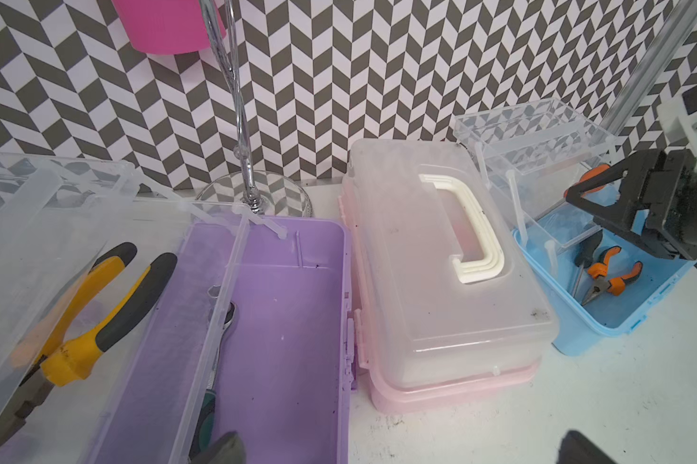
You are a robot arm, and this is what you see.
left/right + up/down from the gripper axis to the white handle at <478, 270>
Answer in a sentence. The gripper should go 9.0 cm to the right and 5.4 cm down.
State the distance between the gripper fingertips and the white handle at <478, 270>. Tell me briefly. Around 21.4 cm to the white handle at <478, 270>.
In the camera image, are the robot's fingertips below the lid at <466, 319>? Yes.
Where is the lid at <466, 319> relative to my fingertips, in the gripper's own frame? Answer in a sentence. In the gripper's frame, the offset from the fingertips to the lid at <466, 319> is 7.0 cm to the right, 7.2 cm down and 14.4 cm forward.
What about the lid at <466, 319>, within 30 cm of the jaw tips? Yes.
